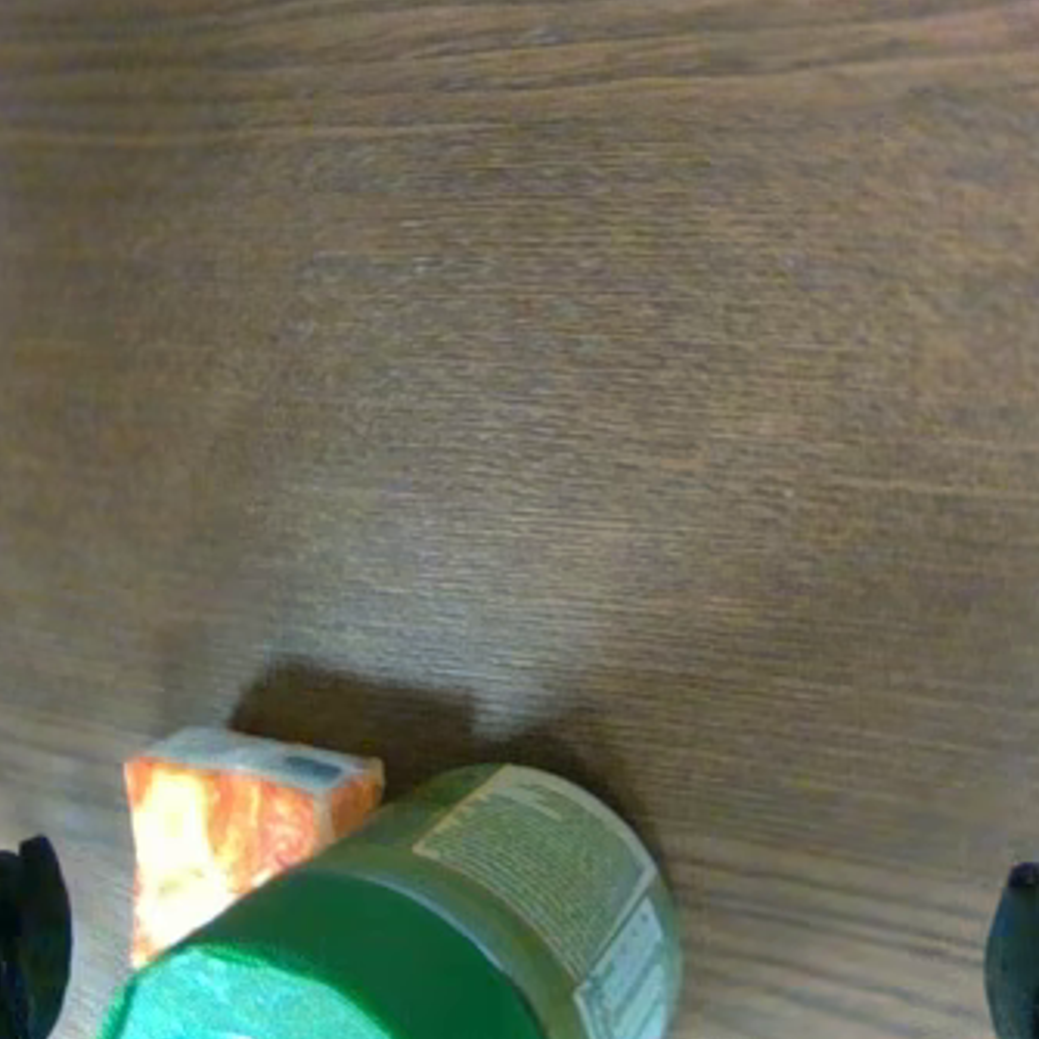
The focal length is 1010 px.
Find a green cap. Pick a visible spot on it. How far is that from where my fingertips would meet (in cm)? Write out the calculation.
Where the fingertips would meet: at (500, 918), depth ≈ 9.5 cm
Green cap: at (330, 1003), depth ≈ 12.2 cm
Ahead = object depth - fingertip depth = 12.2 - 9.5 = 2.7 cm
Right of the fingertips ≈ -2.1 cm
Down from the fingertips ≈ 2.1 cm
Total distance = sqrt(ahead^2 + right^2 + down^2) = sqrt(2.7^2 + (-2.1)^2 + 2.1^2) = 4.0 cm
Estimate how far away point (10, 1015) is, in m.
0.084
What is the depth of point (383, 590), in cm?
21.4
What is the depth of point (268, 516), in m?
0.226
